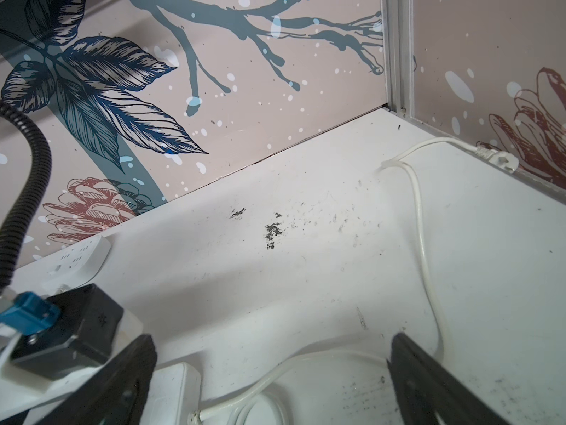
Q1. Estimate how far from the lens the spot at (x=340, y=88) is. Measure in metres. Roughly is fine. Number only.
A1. 0.51

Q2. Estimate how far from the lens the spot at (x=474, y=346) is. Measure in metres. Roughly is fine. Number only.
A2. 0.19

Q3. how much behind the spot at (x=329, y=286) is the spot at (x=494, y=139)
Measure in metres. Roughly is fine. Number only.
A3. 0.10

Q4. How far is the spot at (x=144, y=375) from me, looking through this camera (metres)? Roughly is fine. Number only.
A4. 0.09

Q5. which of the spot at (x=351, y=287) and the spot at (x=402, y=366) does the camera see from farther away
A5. spot at (x=351, y=287)

